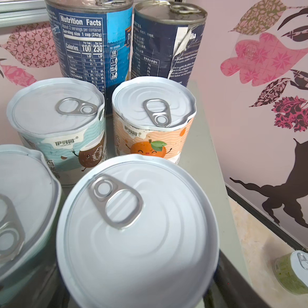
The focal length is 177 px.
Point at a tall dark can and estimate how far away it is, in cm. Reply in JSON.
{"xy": [168, 41], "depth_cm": 16.5}
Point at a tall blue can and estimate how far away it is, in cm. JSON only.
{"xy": [90, 41], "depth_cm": 16.2}
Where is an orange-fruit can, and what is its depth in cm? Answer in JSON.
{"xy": [154, 120], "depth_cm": 14.0}
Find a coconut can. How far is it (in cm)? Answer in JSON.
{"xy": [55, 128], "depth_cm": 12.7}
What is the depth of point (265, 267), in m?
0.45
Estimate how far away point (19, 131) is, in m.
0.12
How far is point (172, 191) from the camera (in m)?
0.10
